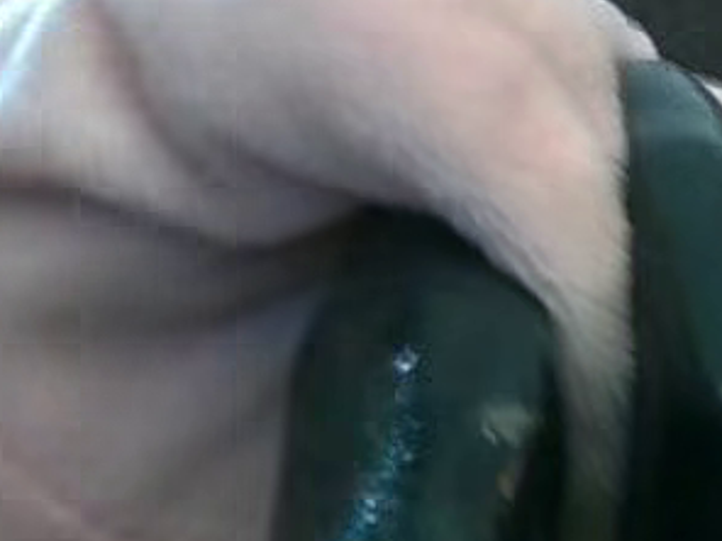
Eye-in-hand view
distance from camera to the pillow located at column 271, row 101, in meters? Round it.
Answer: 0.07 m
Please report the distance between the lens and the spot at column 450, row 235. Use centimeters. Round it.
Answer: 6 cm
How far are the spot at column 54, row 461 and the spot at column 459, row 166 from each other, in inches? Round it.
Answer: 2 in
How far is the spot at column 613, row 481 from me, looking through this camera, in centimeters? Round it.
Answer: 6 cm
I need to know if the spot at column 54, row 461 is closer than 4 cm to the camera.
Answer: No
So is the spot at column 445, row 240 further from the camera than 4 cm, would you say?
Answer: Yes
